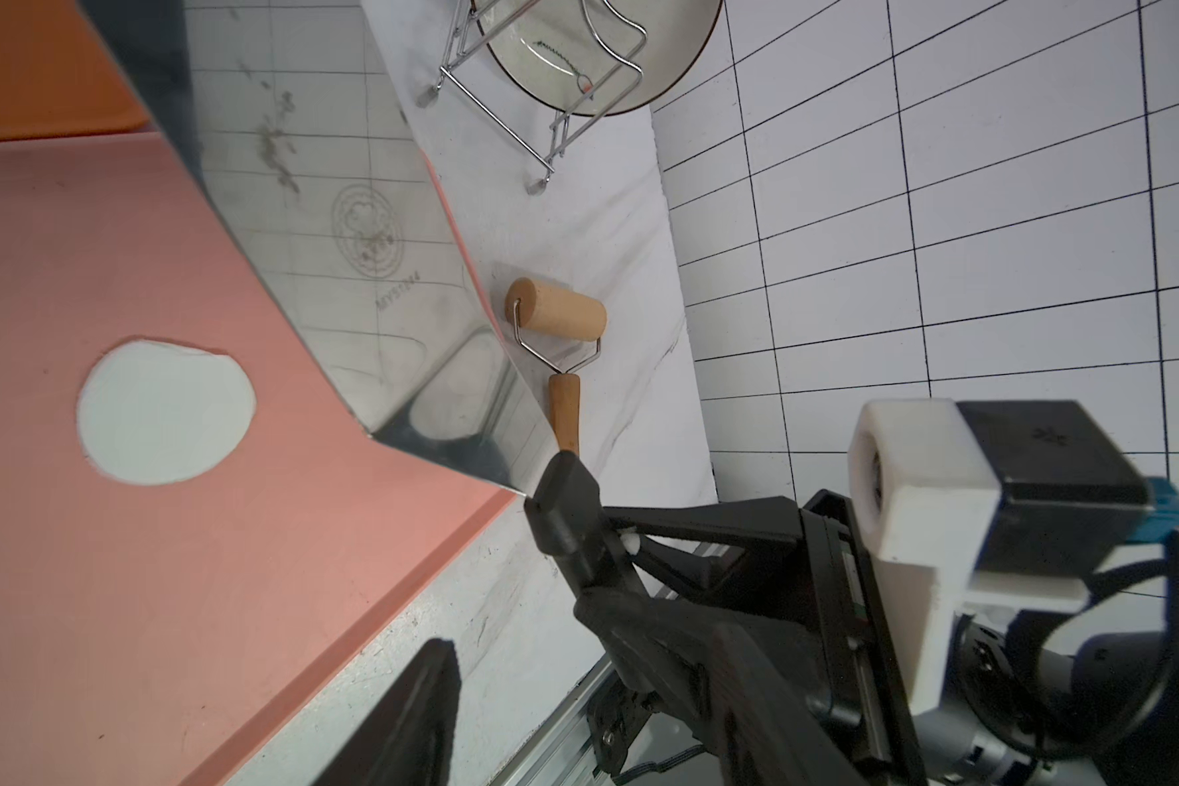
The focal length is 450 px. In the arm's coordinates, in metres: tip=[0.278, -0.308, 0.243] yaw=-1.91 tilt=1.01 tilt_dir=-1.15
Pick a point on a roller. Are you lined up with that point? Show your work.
Roller: at (556, 319)
Spot straight below the gripper: (240, 539)
Gap right in the picture ≈ 0.207 m
Gap up in the picture ≈ 0.155 m
Picture right, in the arm's axes = (cos(yaw), sin(yaw)) = (cos(-1.91), sin(-1.91)) = (-0.333, -0.943)
Picture up, in the arm's axes = (-sin(yaw), cos(yaw)) = (0.943, -0.333)
Move = gap right × picture right + gap up × picture up = 0.207 × (-0.333, -0.943) + 0.155 × (0.943, -0.333) = (0.077, -0.247) m
Target = tip + move = (0.278, -0.308) + (0.077, -0.247) = (0.355, -0.555) m
Distance to move = √(0.077² + (-0.247)²) = 0.259 m
Lined up (within 0.02 m)? 0.259 ≥ 0.02, so no
